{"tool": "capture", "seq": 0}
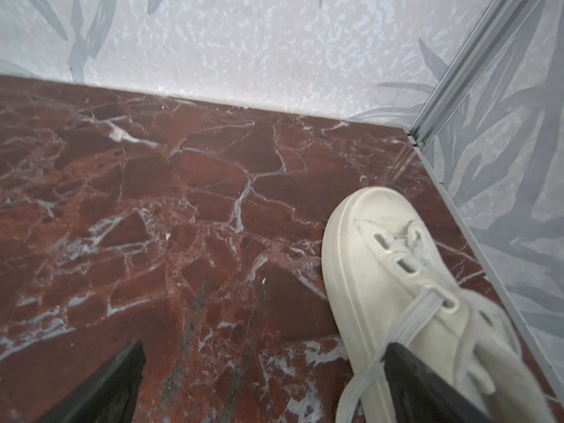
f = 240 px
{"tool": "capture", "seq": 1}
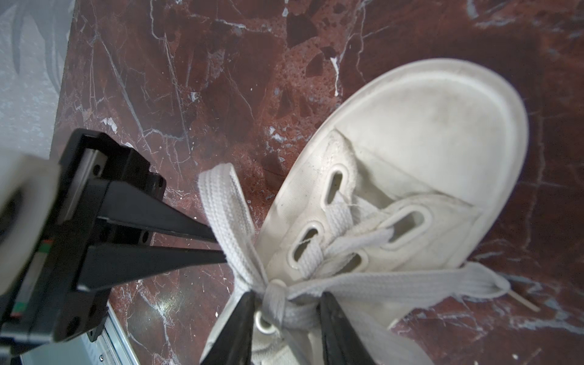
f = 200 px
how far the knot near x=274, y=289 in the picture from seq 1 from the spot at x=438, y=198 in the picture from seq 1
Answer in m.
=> ~0.079 m
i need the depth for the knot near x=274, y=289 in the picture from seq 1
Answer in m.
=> About 0.093 m.
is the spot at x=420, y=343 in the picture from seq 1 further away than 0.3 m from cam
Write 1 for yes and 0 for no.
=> 0
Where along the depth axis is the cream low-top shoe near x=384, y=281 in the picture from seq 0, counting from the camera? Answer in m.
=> It's about 0.194 m away.
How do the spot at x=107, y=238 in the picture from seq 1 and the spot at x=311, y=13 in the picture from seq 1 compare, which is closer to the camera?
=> Should be the spot at x=107, y=238 in the picture from seq 1.
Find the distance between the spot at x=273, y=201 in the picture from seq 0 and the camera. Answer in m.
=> About 0.286 m from the camera.
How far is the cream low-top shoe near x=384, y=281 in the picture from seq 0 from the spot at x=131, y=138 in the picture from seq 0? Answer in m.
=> Estimated: 0.324 m.
